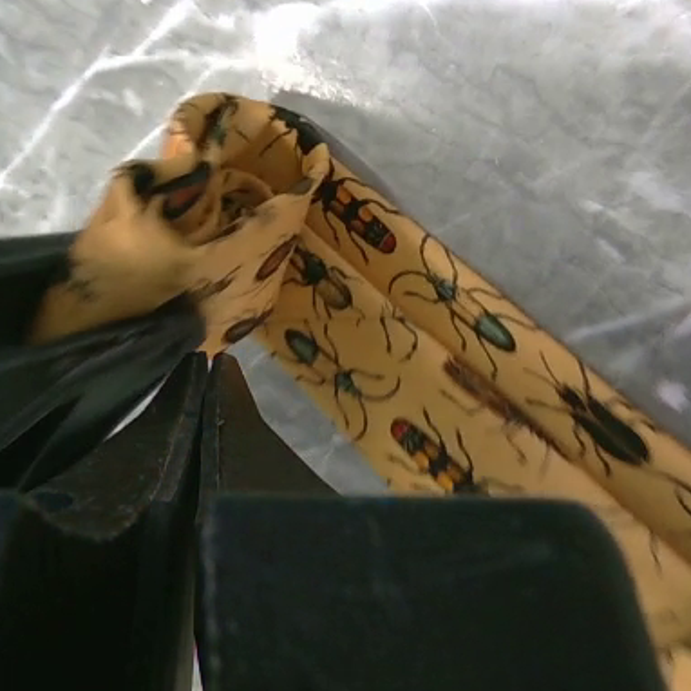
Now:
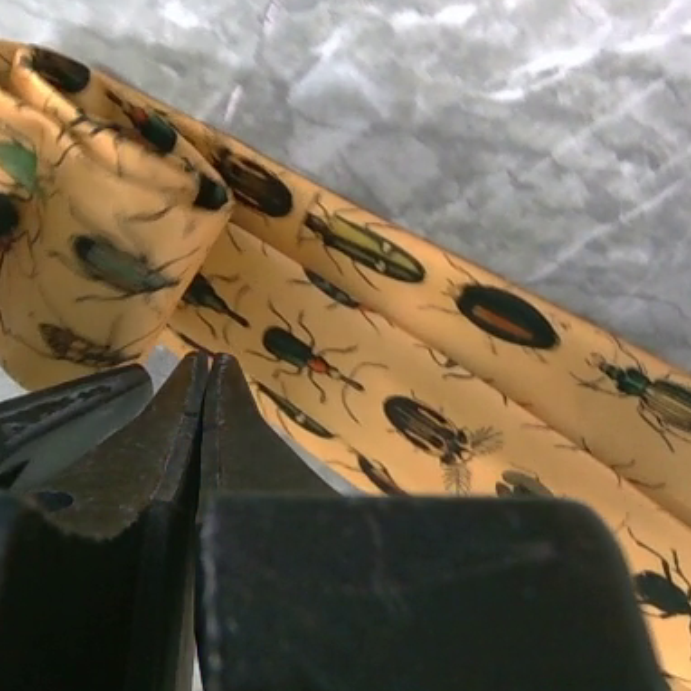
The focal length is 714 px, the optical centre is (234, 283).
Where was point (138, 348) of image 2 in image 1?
hidden
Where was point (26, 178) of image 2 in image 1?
moved
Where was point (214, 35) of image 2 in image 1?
out of view
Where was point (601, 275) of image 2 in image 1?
out of view
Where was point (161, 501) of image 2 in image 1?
on the gripper
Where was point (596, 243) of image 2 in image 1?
out of view
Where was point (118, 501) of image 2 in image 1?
on the gripper
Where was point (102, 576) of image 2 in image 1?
on the gripper
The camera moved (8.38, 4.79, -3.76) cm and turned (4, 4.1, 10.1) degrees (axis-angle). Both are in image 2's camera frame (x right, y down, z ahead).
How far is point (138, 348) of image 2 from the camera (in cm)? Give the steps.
In image 1: hidden, so can't triangulate
Depth by eye: about 16.4 cm
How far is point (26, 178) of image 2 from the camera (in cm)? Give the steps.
In image 1: it moved, so can't triangulate
Depth by eye: about 16.1 cm
